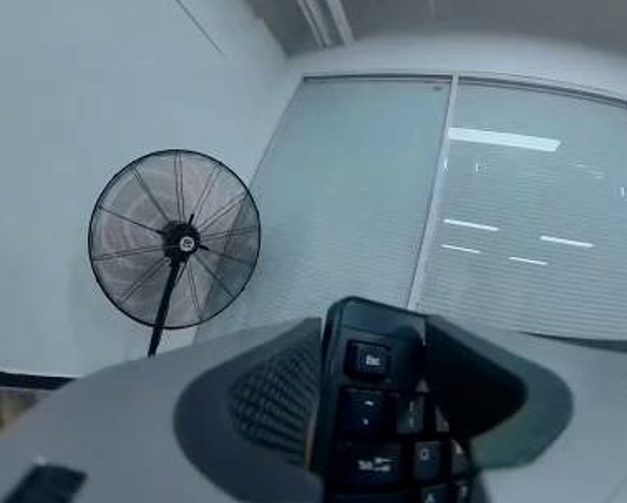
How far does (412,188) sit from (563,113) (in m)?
0.930

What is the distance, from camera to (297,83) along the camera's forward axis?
5.035ft

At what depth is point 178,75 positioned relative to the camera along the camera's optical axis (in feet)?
3.563

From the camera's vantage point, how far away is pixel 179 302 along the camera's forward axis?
43.98 inches

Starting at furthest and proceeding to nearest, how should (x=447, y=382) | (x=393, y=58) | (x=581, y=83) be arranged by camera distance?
(x=393, y=58)
(x=581, y=83)
(x=447, y=382)

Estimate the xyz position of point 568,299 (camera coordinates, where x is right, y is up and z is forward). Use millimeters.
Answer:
(946, -243, 665)

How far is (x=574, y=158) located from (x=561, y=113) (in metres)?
0.284

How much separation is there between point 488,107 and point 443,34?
73.5 centimetres

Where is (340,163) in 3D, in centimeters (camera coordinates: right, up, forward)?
(13.3, 45.5, 124.1)

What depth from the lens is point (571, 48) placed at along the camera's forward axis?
67.7cm

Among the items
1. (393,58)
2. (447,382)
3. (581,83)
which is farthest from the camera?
(393,58)

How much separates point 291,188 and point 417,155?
0.690m

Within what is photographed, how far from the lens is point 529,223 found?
77.8cm

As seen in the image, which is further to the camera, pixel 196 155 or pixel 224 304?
pixel 224 304

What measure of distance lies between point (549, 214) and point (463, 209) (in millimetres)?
384

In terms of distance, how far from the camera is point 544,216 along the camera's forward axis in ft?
2.459

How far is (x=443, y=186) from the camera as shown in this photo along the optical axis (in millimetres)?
976

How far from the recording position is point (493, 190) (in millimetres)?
869

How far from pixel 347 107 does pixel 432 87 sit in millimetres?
518

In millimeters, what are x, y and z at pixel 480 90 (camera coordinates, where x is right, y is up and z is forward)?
(872, 852, 958)

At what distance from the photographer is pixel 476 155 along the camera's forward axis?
925mm

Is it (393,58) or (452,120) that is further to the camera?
(393,58)
